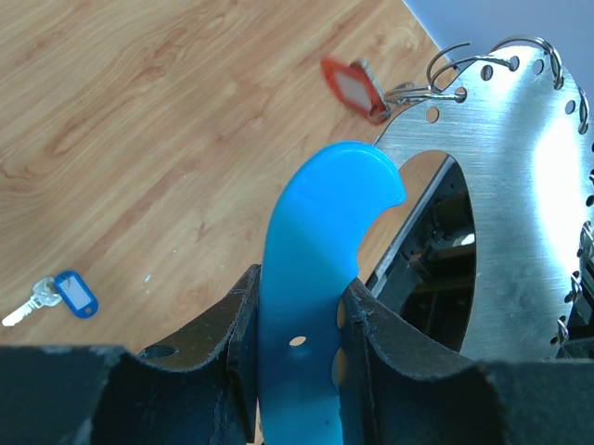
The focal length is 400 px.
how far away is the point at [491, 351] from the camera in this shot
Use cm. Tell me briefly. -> The z-distance from the camera to the point at [491, 351] is 14.4cm.
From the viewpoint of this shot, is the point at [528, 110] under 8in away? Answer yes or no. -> yes
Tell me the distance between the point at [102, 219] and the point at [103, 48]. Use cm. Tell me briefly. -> The distance of the point at [102, 219] from the point at [103, 48] is about 18.1cm.
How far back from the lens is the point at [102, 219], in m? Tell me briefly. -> The distance from the camera to the point at [102, 219] is 0.397m.
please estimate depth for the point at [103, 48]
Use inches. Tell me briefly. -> In this image, the depth of the point at [103, 48] is roughly 16.6in.
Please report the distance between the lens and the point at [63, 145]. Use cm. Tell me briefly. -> The camera is separated from the point at [63, 145] by 39.1cm.
